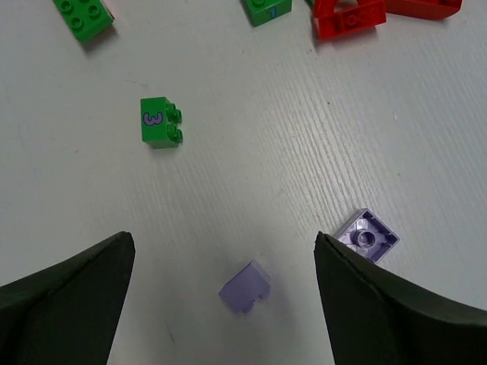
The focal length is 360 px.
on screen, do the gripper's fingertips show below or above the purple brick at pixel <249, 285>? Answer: In the image, the gripper's fingertips are above the purple brick at pixel <249, 285>.
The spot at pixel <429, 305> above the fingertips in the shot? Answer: No.
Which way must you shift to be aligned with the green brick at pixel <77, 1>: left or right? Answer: My answer: left.
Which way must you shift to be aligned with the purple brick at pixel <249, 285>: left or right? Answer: My answer: right.
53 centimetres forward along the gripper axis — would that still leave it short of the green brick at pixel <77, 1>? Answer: no
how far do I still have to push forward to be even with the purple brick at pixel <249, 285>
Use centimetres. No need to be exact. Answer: About 3 centimetres along the axis.
